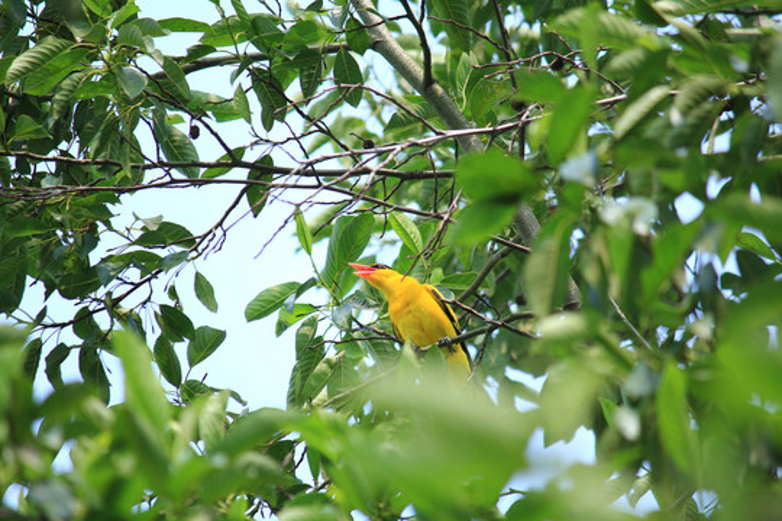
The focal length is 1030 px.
Operator: Depth to the sunlit leaf at column 270, row 300, please. [cm]
Robot: 113.0cm.
